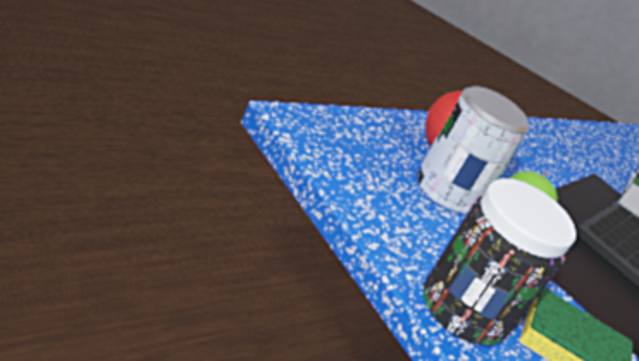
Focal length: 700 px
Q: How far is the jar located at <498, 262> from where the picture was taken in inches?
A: 19.6 inches
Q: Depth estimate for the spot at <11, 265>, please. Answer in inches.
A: 62.0 inches
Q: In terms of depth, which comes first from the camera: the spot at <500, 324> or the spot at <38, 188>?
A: the spot at <500, 324>
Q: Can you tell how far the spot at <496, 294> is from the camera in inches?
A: 20.0 inches
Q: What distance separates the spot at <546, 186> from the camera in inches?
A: 27.5 inches
